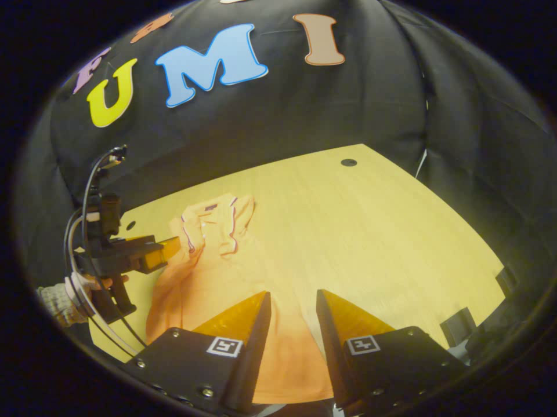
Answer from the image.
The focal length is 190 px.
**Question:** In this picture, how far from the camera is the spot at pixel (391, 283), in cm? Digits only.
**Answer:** 22.9

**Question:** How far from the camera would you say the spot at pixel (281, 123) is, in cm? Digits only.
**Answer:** 58.0

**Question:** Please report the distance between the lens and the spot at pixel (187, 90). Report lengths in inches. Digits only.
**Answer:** 17.0

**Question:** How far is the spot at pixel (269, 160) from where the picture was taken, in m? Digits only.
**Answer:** 0.693

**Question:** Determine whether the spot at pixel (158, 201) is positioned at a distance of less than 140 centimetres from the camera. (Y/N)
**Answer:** Y

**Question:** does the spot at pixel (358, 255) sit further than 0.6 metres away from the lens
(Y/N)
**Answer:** N

